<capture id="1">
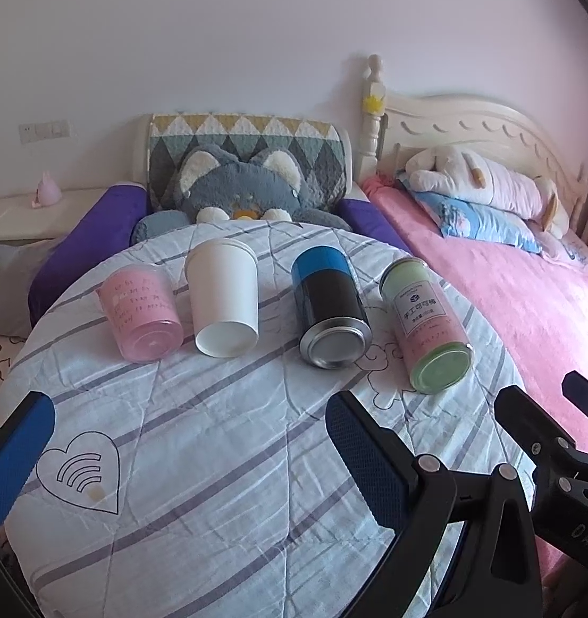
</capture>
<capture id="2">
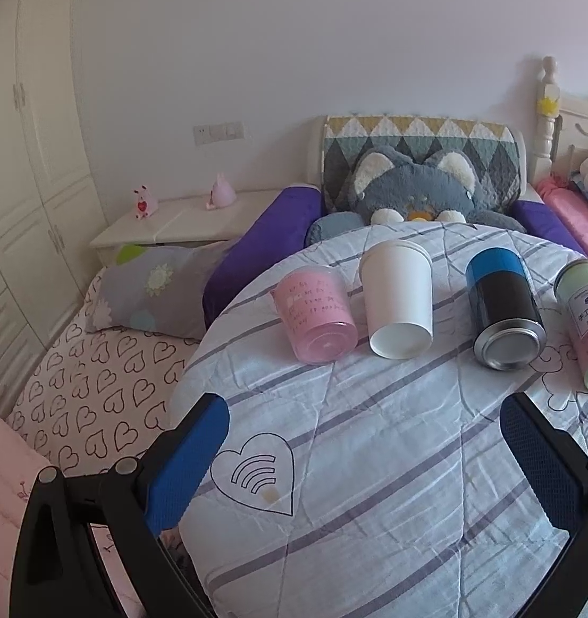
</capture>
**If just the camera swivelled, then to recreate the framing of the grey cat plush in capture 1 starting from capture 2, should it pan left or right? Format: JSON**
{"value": "right"}

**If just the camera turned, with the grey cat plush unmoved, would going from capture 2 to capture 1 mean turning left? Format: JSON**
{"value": "no"}

